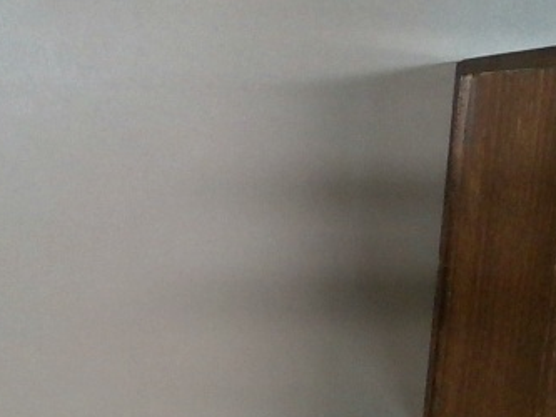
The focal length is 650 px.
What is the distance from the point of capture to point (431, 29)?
0.566 meters

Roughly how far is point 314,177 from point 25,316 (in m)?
0.285

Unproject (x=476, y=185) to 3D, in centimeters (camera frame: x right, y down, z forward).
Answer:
(15.4, -1.7, 53.5)

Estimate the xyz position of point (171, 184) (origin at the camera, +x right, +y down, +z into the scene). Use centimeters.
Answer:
(-9.3, -2.1, 55.5)

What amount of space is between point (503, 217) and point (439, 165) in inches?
4.22

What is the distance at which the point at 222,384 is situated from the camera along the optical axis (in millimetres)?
590

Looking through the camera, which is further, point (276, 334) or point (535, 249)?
point (276, 334)

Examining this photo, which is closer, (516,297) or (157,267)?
(516,297)

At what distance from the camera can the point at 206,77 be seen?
0.546m

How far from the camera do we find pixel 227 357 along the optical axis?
586 mm

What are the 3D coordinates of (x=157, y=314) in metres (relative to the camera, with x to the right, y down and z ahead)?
(-0.109, 0.096, 0.571)

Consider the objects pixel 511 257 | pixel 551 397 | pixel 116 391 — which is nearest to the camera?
pixel 551 397

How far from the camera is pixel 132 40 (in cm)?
53.3

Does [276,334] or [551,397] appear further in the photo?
[276,334]

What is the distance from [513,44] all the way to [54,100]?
38.8cm

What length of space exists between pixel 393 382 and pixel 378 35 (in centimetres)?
31.1

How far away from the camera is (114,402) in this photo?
1.897ft

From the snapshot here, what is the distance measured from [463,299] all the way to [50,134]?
37.1cm

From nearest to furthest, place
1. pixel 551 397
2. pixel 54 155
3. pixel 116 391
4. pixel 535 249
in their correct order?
pixel 551 397
pixel 535 249
pixel 54 155
pixel 116 391

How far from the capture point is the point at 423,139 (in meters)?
0.579

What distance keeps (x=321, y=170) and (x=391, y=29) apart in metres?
0.130

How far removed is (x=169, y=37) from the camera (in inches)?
21.13

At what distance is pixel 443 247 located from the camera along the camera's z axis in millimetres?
593
